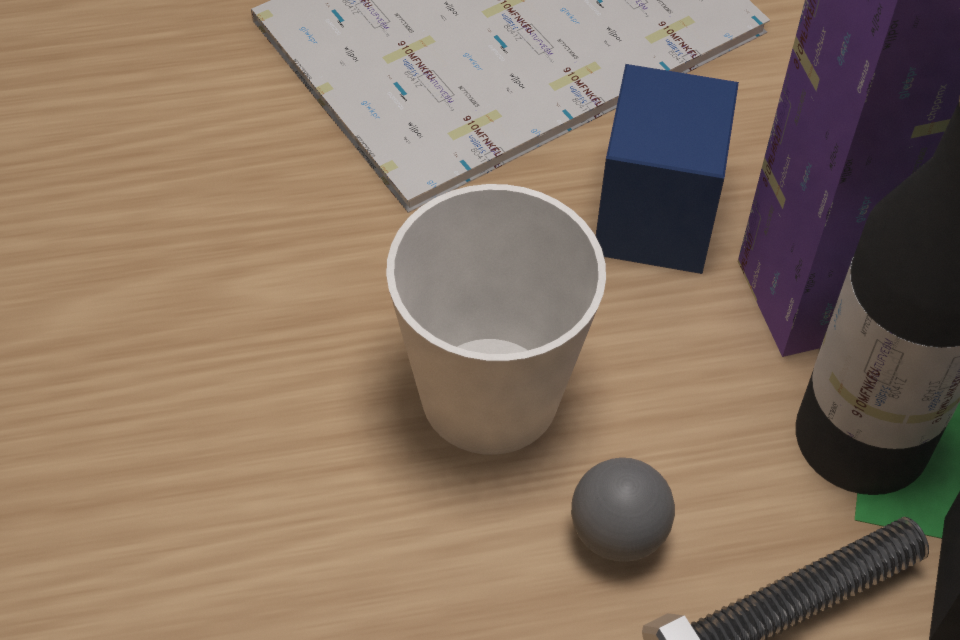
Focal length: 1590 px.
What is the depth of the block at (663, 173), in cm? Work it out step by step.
Physical size ≈ 9.0 cm
Opposite edges: (649, 264), (680, 73)
Size in the image = sqrt((680 - 649)^2 + (264 - 73)^2) = 193 px
Distance = focal length * physical size / size in the image = 1590 * 9.0 / 193 = 74.1 cm
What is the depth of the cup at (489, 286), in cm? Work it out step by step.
Physical size ≈ 11.3 cm
Opposite edges: (433, 428), (529, 189)
Size in the image = sqrt((529 - 433)^2 + (428 - 189)^2) = 258 px
Distance = focal length * physical size / size in the image = 1590 * 11.3 / 258 = 69.6 cm
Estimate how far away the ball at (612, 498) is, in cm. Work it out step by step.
Physical size ≈ 4.2 cm
Opposite edges: (586, 472), (659, 546)
Size in the image = sqrt((659 - 586)^2 + (546 - 472)^2) = 104 px
Distance = focal length * physical size / size in the image = 1590 * 4.2 / 104 = 64.2 cm
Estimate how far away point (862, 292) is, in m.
0.598
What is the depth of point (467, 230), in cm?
67.2
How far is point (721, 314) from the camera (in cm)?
74.0
